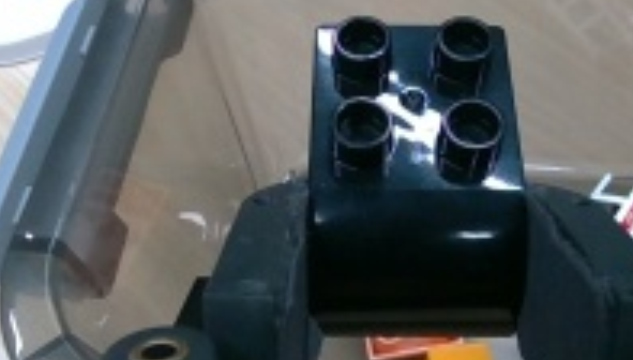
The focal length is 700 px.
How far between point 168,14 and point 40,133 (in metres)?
0.048

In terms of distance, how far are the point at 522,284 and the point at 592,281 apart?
25 millimetres

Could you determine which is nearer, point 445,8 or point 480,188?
point 480,188

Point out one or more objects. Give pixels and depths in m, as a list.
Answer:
- black four-stud brick (416,184): 0.104 m

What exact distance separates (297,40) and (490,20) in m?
0.066

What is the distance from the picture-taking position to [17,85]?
334 mm

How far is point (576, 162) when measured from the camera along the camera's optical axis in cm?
28.5

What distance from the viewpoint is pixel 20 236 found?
5.36 inches

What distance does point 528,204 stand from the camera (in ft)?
0.327

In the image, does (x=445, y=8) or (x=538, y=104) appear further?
(x=538, y=104)

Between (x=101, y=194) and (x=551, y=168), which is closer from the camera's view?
(x=101, y=194)

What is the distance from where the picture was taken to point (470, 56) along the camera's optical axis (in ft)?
0.376

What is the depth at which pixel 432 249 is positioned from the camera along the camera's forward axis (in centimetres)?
9.9

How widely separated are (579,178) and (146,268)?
185 millimetres

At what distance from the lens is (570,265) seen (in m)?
0.081

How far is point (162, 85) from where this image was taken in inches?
7.44

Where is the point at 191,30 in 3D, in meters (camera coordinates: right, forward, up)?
(-0.036, 0.204, 0.043)

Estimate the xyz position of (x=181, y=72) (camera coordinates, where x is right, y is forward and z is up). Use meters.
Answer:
(-0.038, 0.201, 0.030)
